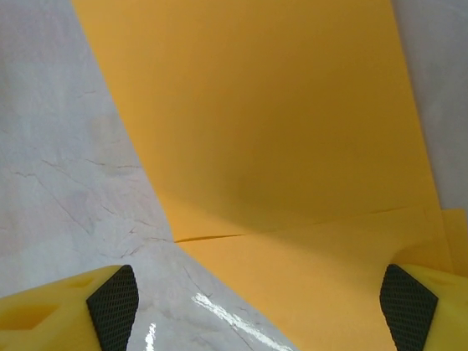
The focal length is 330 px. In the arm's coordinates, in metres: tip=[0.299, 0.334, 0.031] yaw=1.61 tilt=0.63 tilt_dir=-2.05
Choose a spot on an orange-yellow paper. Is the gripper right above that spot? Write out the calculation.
Orange-yellow paper: pixel (254, 71)
Going straight down, the gripper lands at: (291, 254)
Gap right in the image ≈ -0.012 m
Gap up in the image ≈ 0.060 m
Image right, in the arm's axes = (cos(yaw), sin(yaw)) = (cos(1.61), sin(1.61)) = (-0.039, 0.999)
Image up, in the arm's axes = (-sin(yaw), cos(yaw)) = (-0.999, -0.039)
Move = gap right × image right + gap up × image up = -0.012 × (-0.039, 0.999) + 0.060 × (-0.999, -0.039) = (-0.059, -0.014) m
New position = tip + move = (0.299, 0.334) + (-0.059, -0.014) = (0.240, 0.320) m
Distance to move = √((-0.059)² + (-0.014)²) = 0.061 m
Lined up (within 0.02 m)? 0.061 ≥ 0.02, so no
